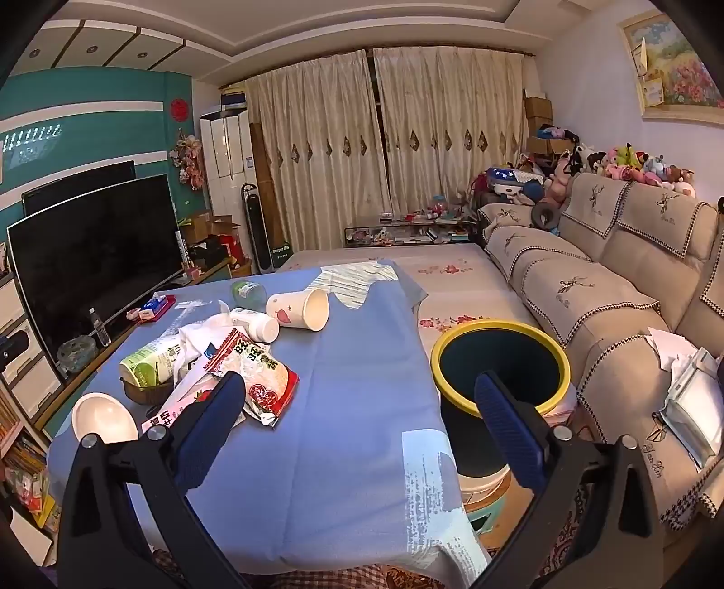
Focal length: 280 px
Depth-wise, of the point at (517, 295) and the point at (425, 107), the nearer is the point at (517, 295).
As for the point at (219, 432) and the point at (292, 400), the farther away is the point at (292, 400).
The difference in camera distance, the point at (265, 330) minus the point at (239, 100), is -1.67m.
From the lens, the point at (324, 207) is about 2.86m away.
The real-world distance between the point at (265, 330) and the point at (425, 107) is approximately 2.82m.
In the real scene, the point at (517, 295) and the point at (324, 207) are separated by 2.14m, point to point.
